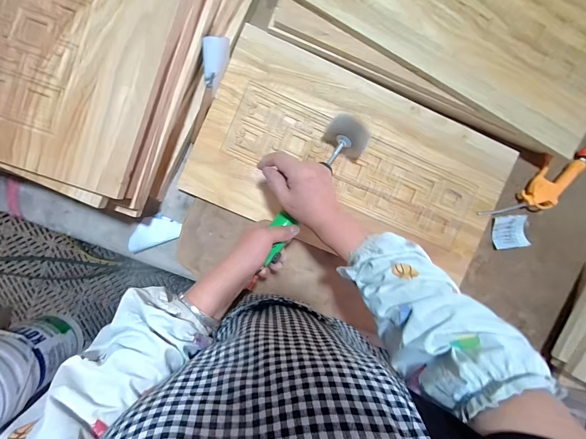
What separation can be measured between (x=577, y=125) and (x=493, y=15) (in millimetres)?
239

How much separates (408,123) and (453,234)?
229 mm

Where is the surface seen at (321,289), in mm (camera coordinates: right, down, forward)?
(55, 137, 528)

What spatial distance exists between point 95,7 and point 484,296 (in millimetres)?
793

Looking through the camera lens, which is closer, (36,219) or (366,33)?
(366,33)

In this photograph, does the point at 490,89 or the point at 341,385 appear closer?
the point at 341,385

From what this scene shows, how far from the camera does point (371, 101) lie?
0.509 metres

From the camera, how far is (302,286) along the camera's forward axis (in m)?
0.529

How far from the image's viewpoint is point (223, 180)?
49.9cm

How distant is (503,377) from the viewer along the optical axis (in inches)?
9.05

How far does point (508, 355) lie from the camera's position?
236 millimetres

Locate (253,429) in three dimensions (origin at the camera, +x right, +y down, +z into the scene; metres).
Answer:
(-0.026, 0.139, 0.180)

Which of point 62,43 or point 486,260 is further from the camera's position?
point 486,260

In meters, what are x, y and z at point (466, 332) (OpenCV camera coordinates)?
(0.168, 0.110, 0.263)

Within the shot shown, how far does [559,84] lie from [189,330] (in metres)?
0.700

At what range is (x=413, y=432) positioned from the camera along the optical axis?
0.175 meters

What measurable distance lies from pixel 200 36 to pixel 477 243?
609mm

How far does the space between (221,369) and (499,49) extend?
63.8 cm

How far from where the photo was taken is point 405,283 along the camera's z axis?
0.309 meters

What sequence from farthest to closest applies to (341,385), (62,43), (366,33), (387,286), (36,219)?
(36,219) → (366,33) → (62,43) → (387,286) → (341,385)

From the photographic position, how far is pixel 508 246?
0.529m

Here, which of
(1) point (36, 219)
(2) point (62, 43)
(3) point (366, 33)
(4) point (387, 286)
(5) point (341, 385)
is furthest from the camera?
(1) point (36, 219)

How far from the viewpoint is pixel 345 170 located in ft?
1.694
